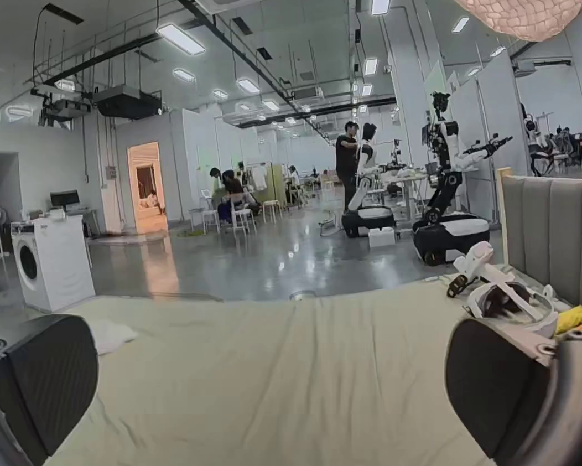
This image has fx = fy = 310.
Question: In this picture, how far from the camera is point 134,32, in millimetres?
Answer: Maybe 5692 millimetres.

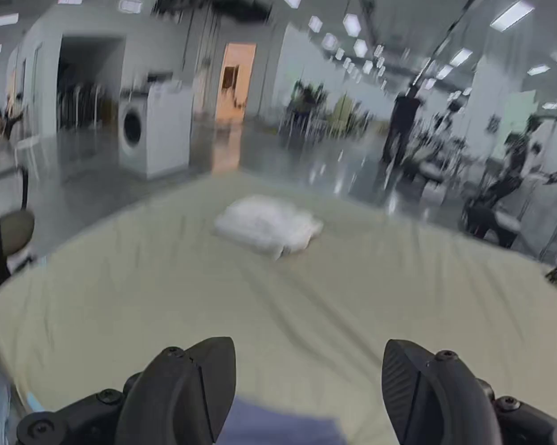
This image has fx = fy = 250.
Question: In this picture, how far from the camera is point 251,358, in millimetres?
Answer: Maybe 369 millimetres.

